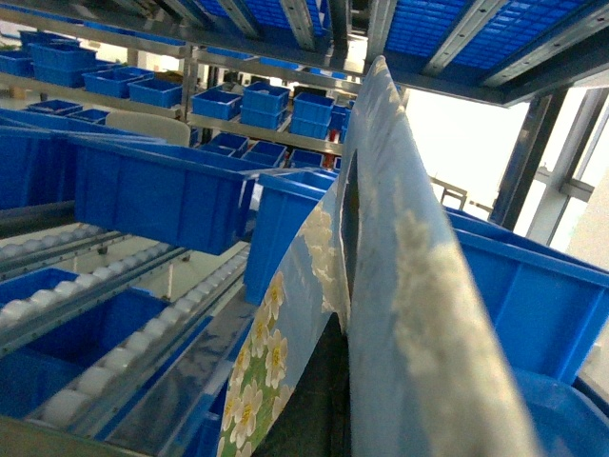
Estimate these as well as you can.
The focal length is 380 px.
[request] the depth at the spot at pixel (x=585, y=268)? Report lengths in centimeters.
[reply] The depth is 42.9 cm.
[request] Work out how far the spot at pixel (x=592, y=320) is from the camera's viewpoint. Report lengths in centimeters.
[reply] About 44.7 cm.
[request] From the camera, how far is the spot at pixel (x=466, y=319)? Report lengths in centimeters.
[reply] About 5.8 cm.
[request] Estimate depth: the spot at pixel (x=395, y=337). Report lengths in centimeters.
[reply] Looks like 6.7 cm.
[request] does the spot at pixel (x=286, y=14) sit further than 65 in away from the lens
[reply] No.
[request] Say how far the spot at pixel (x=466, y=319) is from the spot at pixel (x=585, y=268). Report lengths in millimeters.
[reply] I get 471 mm.
